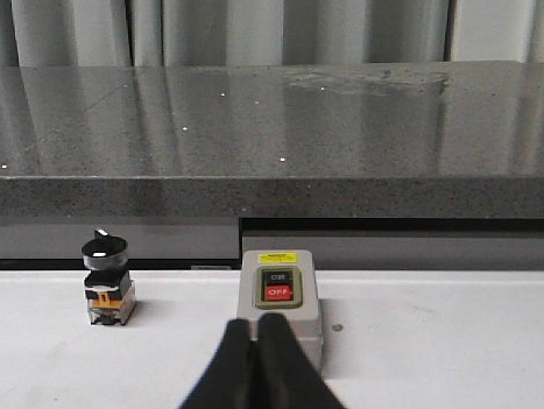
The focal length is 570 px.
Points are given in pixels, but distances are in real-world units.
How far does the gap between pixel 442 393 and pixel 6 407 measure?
288 millimetres

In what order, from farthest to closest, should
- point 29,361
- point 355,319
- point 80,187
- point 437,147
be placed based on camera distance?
point 437,147 > point 80,187 > point 355,319 > point 29,361

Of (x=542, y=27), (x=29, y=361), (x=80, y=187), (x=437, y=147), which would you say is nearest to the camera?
(x=29, y=361)

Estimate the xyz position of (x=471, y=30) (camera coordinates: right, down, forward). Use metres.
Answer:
(0.367, -0.320, 1.076)

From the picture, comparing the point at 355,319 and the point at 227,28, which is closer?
the point at 355,319

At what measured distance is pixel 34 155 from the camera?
56.7cm

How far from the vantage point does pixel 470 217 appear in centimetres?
50.5

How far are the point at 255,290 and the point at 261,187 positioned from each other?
0.385 feet

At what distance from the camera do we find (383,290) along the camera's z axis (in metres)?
0.506

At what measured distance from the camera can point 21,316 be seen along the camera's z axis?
1.554 feet

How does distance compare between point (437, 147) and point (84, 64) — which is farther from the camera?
point (84, 64)

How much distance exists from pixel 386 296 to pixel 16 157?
375mm

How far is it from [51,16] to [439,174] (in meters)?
0.898

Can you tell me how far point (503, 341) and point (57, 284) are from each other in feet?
1.240

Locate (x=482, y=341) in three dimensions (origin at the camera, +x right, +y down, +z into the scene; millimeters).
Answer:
(157, 103, 436)

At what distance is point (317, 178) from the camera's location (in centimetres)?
49.7

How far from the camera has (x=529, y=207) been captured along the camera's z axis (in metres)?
0.500

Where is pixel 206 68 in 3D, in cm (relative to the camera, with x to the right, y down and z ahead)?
(-12.3, -25.6, 107.6)

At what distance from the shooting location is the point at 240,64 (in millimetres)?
1156

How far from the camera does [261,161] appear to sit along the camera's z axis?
0.543 metres

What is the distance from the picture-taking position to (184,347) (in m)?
0.433

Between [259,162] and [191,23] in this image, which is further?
[191,23]

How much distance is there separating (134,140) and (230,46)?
0.592 metres
